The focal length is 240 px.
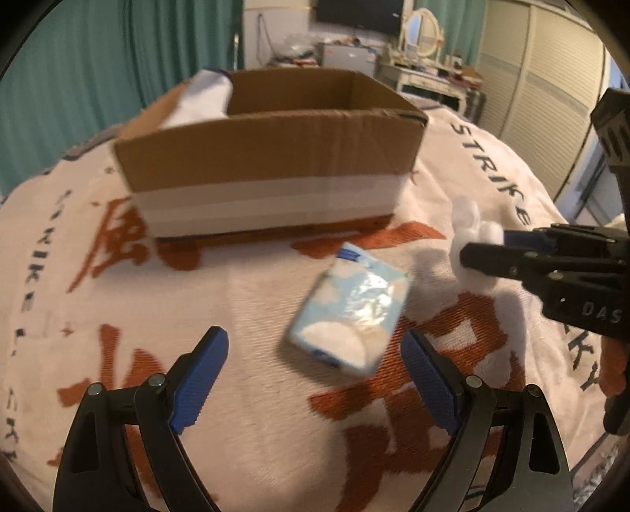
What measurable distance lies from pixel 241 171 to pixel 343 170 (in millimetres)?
65

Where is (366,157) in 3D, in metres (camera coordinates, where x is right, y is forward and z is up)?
(0.035, 0.145, 0.070)

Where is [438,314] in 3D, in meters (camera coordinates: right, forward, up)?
(0.087, 0.150, -0.034)

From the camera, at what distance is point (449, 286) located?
0.530ft

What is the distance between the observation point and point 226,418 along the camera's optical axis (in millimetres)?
114

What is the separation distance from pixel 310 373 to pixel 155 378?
0.289 feet

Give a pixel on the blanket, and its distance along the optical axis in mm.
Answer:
[244,299], 164 mm

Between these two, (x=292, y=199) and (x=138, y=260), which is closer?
(x=292, y=199)

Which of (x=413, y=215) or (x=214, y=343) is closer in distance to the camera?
(x=214, y=343)

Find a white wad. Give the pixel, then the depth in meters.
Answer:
(466, 226), 0.132 meters

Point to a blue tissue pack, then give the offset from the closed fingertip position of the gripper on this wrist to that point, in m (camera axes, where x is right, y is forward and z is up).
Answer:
(349, 310), offset (0.020, 0.001, 0.009)

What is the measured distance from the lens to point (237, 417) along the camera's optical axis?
0.377ft

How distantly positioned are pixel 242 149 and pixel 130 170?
0.078 metres

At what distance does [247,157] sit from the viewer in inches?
5.09

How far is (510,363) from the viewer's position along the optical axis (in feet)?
0.382

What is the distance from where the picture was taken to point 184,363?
0.078m

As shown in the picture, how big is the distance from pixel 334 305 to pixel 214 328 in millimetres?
65

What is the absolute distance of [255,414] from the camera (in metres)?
0.117

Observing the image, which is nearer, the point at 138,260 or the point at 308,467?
the point at 308,467

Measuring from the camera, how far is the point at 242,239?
0.194 meters

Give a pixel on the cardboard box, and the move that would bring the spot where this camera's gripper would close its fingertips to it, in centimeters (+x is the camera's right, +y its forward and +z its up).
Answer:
[272, 166], offset (-2.4, 0.7, 9.5)
